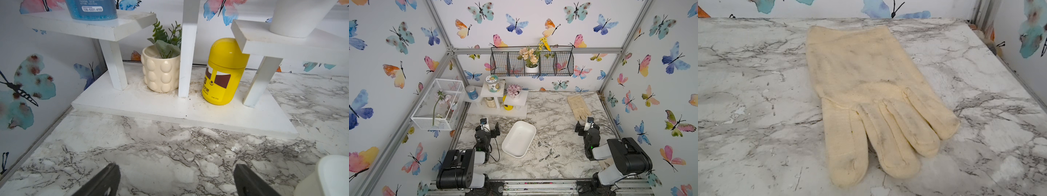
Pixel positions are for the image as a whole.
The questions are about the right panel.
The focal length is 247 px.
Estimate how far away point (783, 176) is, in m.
0.20
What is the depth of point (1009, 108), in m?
0.29
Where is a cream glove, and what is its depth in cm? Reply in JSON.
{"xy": [872, 99], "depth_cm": 26.3}
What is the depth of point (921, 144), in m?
0.22
